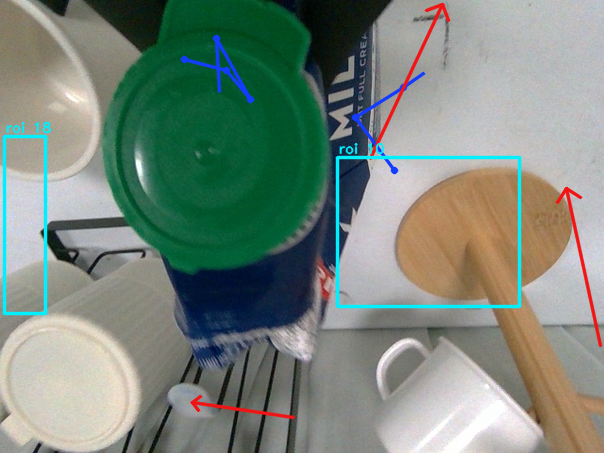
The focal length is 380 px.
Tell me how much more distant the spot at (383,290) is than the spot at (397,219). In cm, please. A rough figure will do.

About 5 cm

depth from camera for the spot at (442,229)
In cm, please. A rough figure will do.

About 28 cm

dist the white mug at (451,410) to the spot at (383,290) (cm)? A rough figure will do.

About 16 cm

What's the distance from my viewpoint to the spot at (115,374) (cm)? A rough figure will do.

About 17 cm

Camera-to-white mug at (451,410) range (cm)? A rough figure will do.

About 19 cm

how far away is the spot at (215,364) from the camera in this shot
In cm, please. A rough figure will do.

About 8 cm

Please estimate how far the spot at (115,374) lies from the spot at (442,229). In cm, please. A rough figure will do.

About 23 cm

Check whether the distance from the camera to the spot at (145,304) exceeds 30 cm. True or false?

False

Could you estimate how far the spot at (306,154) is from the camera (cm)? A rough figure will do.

About 6 cm

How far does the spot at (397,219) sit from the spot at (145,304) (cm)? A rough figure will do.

About 19 cm

